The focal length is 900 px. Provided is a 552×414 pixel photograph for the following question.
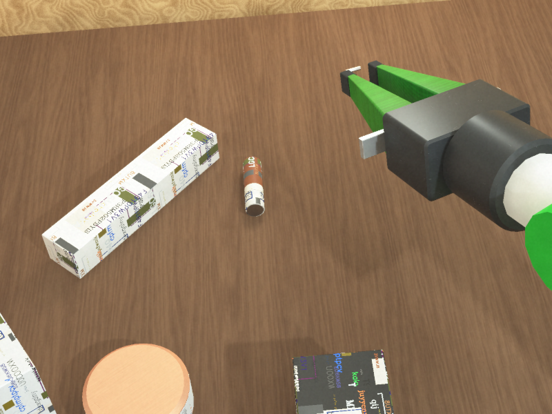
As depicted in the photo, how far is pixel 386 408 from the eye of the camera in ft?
2.094

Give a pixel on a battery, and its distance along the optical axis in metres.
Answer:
(253, 186), 0.872 metres

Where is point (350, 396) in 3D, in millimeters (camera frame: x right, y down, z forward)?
(54, 136, 646)

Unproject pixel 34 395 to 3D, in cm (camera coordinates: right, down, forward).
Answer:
(-15.4, 12.0, 57.5)

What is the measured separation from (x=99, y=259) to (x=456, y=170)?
1.188 feet

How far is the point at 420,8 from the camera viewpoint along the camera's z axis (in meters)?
1.086

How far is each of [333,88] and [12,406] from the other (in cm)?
54.8

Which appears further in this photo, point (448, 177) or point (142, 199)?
point (142, 199)

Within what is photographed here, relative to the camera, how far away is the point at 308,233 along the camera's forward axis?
85.2 centimetres

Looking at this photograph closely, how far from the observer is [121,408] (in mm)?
695

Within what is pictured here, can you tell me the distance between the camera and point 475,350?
755 millimetres

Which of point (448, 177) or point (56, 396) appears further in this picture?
point (56, 396)

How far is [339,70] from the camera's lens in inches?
39.96

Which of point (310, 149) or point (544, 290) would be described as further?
point (310, 149)

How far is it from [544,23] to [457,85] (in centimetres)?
38.5

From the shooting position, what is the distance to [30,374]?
0.559 metres

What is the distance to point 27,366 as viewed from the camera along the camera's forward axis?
55.8cm

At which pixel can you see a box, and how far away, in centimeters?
(130, 197), 84.7 centimeters

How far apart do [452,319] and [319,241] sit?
14.6 cm
